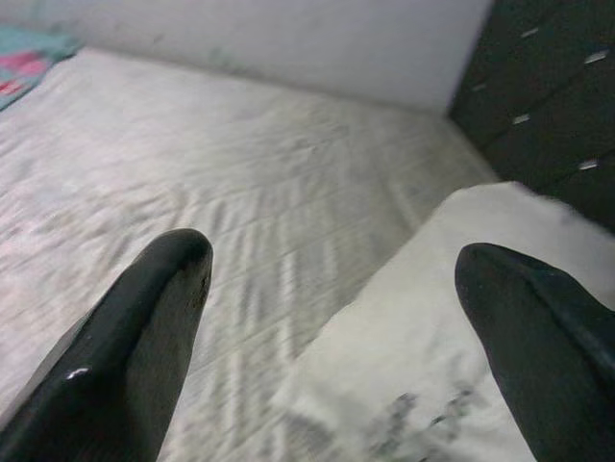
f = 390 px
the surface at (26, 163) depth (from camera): 70 cm
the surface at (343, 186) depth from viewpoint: 86 cm
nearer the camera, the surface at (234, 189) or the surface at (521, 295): The surface at (521, 295)
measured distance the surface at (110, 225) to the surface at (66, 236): 6 cm
